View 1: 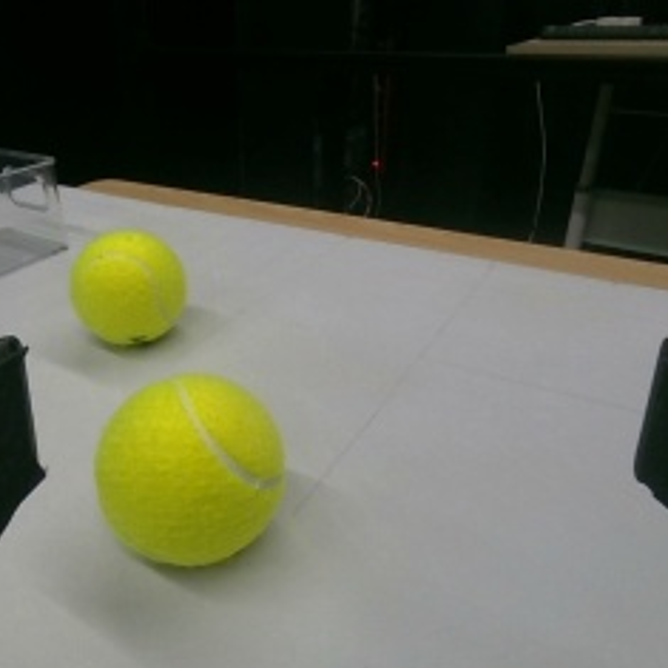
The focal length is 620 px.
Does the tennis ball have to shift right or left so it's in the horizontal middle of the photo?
right
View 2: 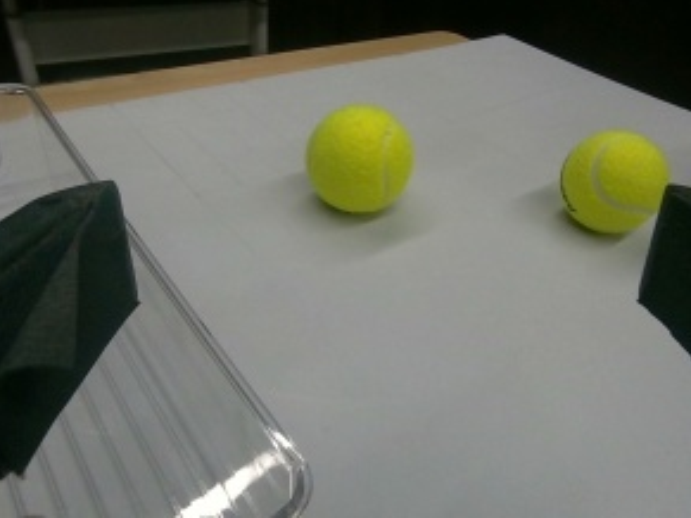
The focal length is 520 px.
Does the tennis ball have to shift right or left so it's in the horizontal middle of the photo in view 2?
left
